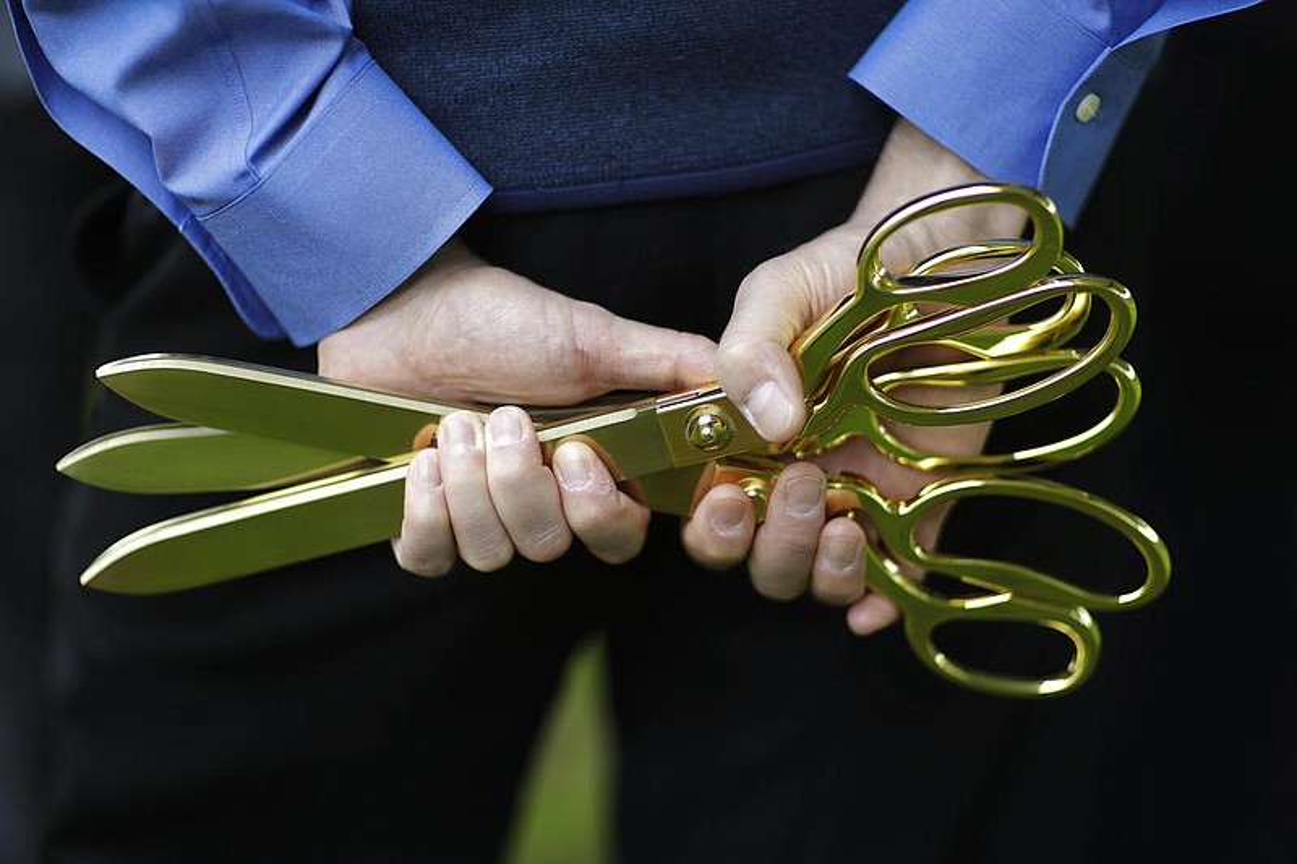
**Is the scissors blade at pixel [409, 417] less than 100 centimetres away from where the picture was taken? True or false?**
true

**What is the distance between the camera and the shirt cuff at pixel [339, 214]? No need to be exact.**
70 centimetres

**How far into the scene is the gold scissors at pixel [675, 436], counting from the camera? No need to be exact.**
69 centimetres

